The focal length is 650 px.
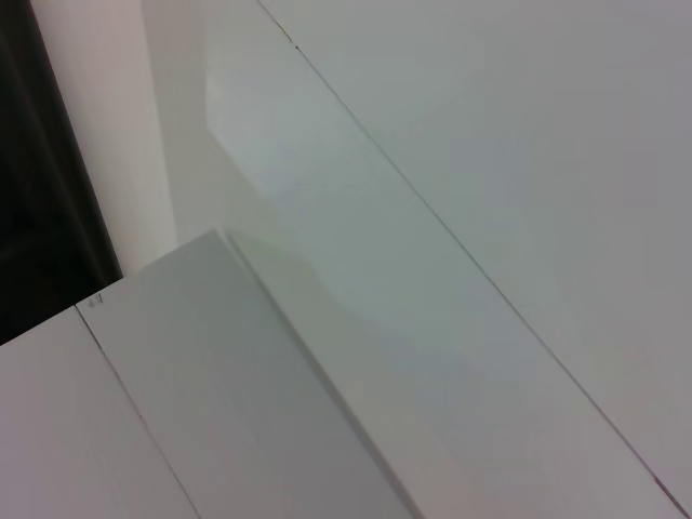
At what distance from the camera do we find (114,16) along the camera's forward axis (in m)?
1.455

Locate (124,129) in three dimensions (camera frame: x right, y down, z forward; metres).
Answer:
(-0.653, -0.381, 1.889)

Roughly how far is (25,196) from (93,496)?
2762mm

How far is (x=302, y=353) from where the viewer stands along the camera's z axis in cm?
147.2

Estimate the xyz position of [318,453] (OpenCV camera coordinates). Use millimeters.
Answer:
(-74, 407, 1397)

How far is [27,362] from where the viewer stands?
57.23 inches

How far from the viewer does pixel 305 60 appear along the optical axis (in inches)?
31.17

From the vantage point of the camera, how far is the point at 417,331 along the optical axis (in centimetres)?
89.3

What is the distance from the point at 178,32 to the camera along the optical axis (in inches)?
45.81

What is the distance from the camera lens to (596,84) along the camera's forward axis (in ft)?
1.563

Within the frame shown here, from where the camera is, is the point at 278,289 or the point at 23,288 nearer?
the point at 278,289

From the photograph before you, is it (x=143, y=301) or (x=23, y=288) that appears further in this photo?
(x=23, y=288)

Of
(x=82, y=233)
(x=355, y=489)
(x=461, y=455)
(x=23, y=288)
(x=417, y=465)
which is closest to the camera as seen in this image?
(x=461, y=455)

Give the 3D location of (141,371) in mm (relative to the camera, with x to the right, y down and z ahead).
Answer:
(-468, 241, 1453)

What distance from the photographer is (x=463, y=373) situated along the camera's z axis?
844mm

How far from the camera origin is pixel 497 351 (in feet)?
2.469

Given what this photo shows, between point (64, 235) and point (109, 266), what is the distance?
60.9 cm

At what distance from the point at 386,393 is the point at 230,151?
500 millimetres

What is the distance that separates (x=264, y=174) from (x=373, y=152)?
347mm

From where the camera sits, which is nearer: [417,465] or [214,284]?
[417,465]

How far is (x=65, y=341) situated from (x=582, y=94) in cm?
131.1

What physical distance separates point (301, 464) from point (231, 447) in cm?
15.2

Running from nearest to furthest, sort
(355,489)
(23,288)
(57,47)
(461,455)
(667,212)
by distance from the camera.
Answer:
(667,212), (461,455), (355,489), (57,47), (23,288)
